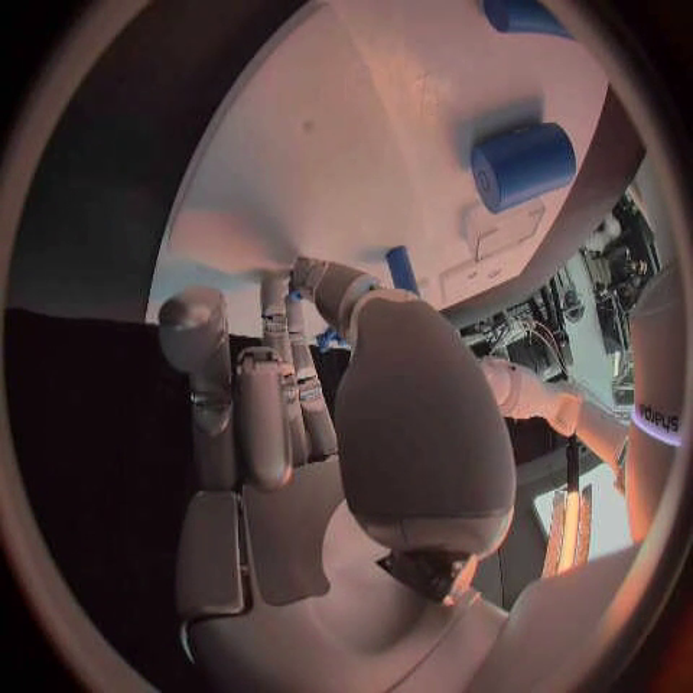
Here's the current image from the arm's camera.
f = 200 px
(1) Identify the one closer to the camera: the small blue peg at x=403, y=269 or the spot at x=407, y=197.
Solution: the spot at x=407, y=197
